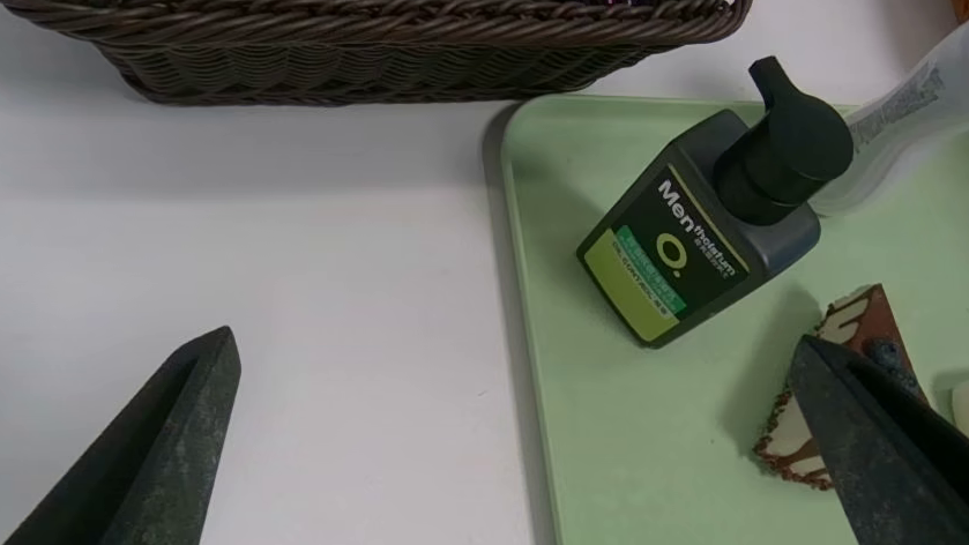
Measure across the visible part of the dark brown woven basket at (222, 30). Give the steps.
Physical span ≈ 25.3 cm
Edge pixels: (58, 31), (732, 31)
Span in pixels = 732 - 58 = 674 px
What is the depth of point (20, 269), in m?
0.310
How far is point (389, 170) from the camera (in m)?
0.360
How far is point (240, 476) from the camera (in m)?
0.306
